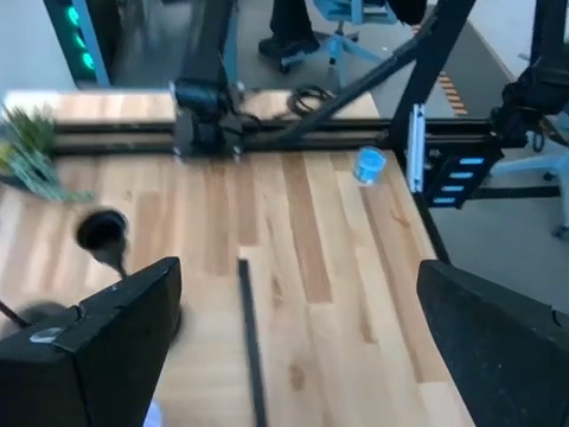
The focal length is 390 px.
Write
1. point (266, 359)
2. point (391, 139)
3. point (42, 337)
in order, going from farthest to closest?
1. point (391, 139)
2. point (266, 359)
3. point (42, 337)

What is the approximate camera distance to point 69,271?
0.542m

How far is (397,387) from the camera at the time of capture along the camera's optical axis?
49.8cm

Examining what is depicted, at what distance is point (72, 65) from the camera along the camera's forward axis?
1.967 meters

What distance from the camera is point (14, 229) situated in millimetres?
570

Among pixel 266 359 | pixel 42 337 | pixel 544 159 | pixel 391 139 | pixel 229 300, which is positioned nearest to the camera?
pixel 42 337

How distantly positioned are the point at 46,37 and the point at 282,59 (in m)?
1.467

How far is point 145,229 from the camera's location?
598 millimetres

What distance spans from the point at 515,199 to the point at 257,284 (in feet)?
5.941

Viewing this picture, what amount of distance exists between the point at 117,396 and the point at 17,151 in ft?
2.070

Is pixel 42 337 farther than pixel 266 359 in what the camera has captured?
No

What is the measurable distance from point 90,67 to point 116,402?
2.286 meters

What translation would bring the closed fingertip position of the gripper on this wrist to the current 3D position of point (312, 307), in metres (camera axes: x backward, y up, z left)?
(-0.441, -0.115, -0.034)

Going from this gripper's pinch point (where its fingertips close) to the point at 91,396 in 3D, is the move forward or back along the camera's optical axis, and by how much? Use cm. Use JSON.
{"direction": "back", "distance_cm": 4.8}

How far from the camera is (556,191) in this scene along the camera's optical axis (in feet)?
6.554

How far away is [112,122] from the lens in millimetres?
706

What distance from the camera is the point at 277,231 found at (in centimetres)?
62.4

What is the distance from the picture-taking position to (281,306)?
546 mm

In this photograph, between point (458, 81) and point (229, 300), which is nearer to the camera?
point (229, 300)

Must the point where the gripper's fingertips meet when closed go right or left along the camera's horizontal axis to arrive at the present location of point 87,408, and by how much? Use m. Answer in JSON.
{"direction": "left", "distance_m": 0.037}

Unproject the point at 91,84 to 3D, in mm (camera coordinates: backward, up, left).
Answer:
(-2025, 697, 1044)

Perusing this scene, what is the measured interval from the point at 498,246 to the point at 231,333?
1.600 m

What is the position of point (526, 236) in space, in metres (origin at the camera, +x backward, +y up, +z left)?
(-1.796, -0.106, -1.107)

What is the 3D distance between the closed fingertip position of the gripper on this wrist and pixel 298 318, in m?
0.448

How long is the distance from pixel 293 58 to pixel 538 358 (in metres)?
2.518

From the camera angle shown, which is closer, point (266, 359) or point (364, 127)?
point (266, 359)

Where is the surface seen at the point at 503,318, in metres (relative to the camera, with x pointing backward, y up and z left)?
(-0.076, -0.020, -0.042)
